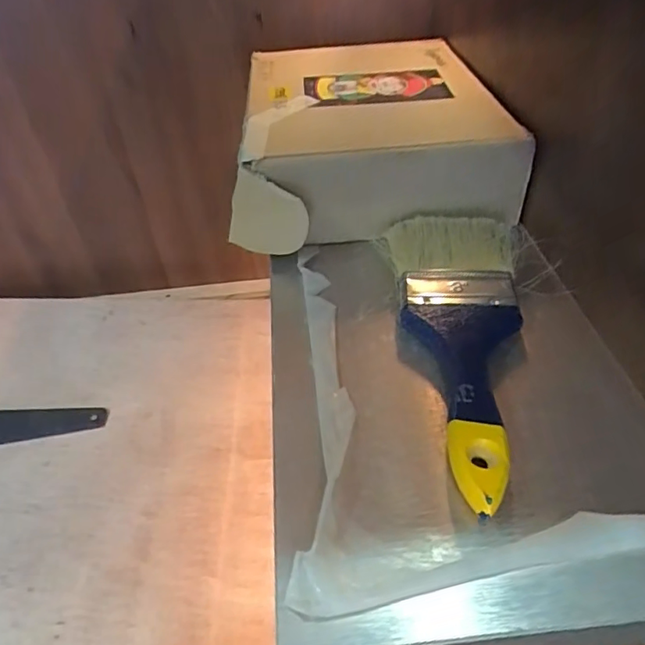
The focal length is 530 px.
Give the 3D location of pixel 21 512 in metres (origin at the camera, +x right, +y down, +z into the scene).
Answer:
(-0.308, 0.195, 0.546)

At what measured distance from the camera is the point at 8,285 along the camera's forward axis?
801 mm

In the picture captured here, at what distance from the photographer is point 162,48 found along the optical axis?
768 millimetres

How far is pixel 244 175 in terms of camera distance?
1.207 feet

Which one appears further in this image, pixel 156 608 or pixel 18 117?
pixel 18 117

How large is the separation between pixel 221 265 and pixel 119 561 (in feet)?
1.477

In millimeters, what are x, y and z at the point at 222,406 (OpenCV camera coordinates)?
(-120, 101, 641)

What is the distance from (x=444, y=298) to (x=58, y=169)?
649 mm

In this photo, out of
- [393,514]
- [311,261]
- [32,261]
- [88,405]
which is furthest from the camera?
[32,261]

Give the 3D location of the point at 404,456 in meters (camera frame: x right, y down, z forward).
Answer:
(0.042, 0.068, 0.271)

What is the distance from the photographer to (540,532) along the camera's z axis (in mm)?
233

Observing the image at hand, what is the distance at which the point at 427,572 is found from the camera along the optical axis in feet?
0.741

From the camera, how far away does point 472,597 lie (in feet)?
0.714

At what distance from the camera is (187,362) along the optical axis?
2.271ft

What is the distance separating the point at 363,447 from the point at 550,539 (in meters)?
0.094

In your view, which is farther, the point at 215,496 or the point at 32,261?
the point at 32,261

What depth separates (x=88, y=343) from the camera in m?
0.721

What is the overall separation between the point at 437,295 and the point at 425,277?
0.017 meters

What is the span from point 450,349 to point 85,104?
0.629 meters

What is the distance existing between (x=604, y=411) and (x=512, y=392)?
0.157 ft

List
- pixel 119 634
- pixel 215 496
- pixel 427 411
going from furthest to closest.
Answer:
pixel 215 496
pixel 119 634
pixel 427 411

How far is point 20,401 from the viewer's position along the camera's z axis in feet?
2.077

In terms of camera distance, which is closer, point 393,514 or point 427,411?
point 393,514
